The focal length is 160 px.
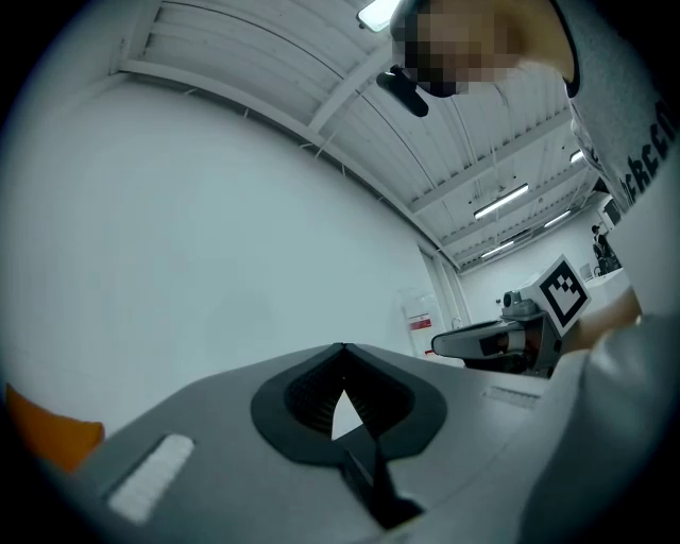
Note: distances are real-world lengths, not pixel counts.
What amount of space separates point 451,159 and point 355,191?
1334 millimetres

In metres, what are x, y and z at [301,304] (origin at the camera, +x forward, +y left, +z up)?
(0.660, 0.169, -0.144)

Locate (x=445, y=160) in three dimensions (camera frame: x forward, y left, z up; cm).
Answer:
(155.5, -128.6, 135.3)

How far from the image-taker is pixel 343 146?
1.364 m

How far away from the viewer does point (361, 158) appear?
59.52 inches

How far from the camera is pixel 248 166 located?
0.750m

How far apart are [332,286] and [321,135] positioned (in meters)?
1.380

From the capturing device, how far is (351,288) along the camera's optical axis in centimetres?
91.7

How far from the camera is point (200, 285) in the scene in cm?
42.5

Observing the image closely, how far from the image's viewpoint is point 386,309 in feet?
3.504

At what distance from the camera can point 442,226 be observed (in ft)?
9.256

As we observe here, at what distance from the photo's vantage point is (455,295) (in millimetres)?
3883

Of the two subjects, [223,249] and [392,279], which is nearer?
[223,249]

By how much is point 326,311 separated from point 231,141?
1.162m

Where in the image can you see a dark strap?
(371, 483)

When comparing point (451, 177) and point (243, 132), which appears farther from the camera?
point (451, 177)

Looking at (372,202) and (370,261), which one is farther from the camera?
(372,202)

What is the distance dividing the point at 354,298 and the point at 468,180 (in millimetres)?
2194
